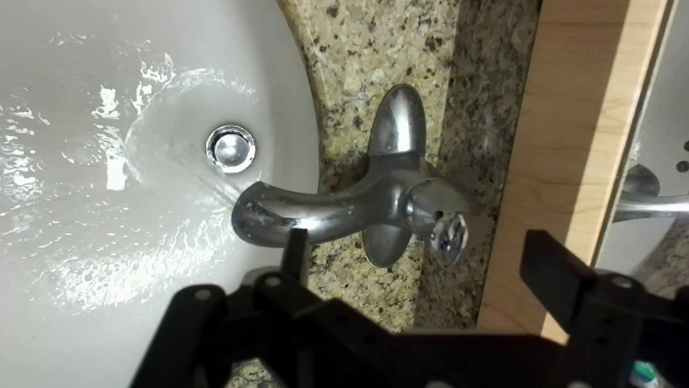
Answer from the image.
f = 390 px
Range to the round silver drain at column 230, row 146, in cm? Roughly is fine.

About 43 centimeters

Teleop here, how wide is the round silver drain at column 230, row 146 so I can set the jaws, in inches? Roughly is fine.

About 2 inches

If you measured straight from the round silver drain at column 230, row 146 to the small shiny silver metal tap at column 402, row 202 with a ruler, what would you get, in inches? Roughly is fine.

About 9 inches

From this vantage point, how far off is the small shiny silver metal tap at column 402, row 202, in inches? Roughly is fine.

About 11 inches

